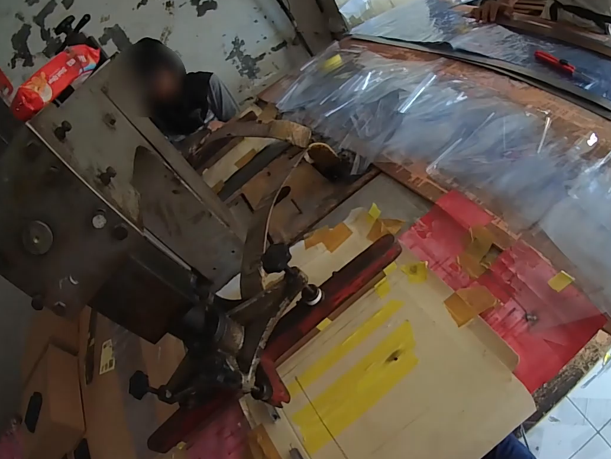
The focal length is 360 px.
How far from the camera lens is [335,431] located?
40.0cm

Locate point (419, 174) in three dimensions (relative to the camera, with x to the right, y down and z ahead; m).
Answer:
(0.186, -0.094, 0.582)

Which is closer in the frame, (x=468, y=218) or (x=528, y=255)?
(x=528, y=255)

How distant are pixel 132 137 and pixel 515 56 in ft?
2.57

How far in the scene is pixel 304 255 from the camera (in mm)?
609

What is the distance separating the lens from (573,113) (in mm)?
500

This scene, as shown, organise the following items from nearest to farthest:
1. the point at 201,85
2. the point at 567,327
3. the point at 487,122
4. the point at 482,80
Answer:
the point at 567,327 < the point at 487,122 < the point at 482,80 < the point at 201,85

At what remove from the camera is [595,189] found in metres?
0.39

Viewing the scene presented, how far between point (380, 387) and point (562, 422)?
93.3cm

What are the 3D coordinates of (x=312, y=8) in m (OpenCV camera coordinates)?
(-0.023, -0.999, 1.435)

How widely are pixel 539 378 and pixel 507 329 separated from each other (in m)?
0.07

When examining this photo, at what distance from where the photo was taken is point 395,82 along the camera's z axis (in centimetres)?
75.6

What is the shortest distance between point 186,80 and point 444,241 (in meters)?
1.04

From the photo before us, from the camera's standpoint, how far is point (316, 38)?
1513mm

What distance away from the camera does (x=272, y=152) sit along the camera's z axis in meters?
0.89

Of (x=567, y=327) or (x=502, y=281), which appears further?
(x=502, y=281)

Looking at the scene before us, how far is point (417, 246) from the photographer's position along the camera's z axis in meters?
0.51

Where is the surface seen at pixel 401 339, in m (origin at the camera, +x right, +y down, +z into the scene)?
(0.119, 0.139, 0.435)

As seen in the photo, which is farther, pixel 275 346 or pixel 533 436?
pixel 533 436

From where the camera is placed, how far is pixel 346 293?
464 mm

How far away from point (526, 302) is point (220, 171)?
32.10 inches

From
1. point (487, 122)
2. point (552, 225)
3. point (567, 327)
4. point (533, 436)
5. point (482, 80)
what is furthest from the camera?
point (533, 436)

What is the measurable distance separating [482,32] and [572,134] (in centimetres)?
49.6
